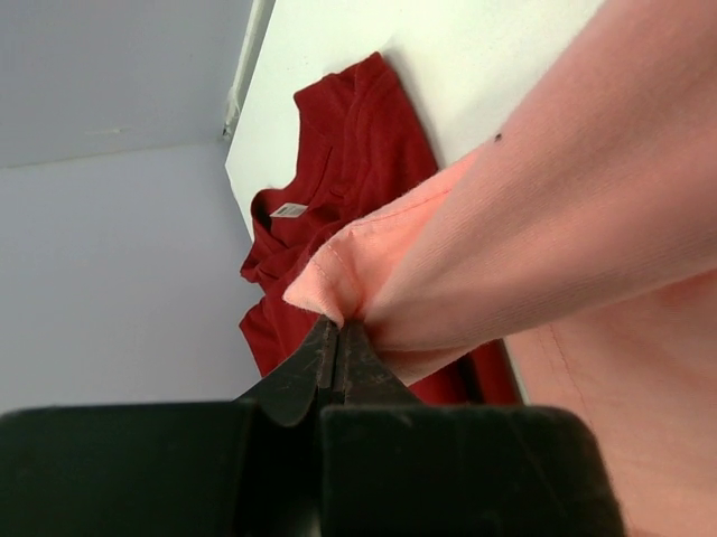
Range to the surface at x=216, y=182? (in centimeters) Close to 49.8 centimeters.
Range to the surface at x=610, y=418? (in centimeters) Close to 14.1 centimeters.
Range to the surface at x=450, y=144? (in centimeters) Close to 18.0 centimeters.
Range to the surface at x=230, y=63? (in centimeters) Close to 39.5 centimeters.
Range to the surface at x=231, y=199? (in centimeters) Close to 50.1 centimeters.
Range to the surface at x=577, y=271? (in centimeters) Close to 10.8 centimeters.
